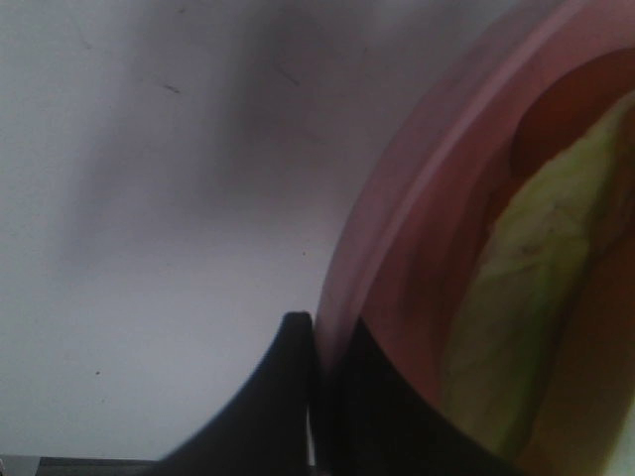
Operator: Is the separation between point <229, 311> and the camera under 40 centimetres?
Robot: yes
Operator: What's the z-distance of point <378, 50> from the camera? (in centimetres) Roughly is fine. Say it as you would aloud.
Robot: twenty centimetres
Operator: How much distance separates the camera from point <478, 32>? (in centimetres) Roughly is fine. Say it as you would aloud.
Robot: twenty-one centimetres
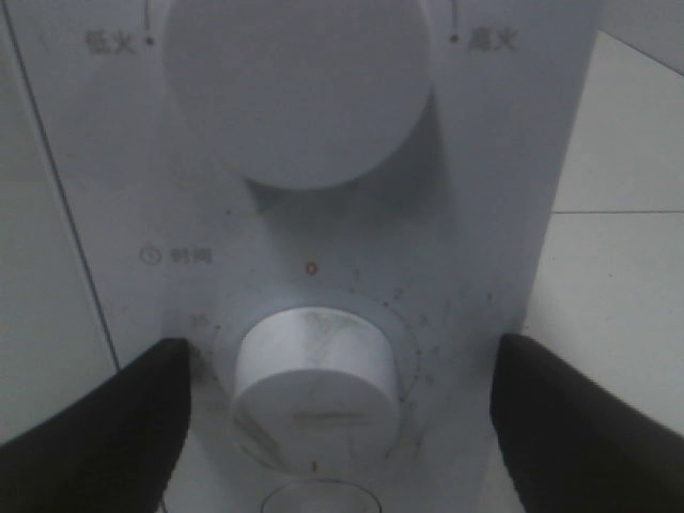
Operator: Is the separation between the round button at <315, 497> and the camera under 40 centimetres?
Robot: yes
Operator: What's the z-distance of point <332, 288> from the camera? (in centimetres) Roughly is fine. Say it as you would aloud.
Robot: eleven centimetres
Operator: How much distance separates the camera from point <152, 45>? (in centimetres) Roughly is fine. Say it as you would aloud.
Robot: nine centimetres
